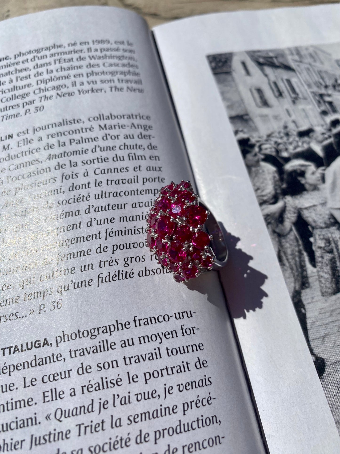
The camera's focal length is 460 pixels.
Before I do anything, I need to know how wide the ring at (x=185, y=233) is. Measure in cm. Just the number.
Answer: 2.3
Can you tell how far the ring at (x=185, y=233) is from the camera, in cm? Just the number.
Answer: 11.4
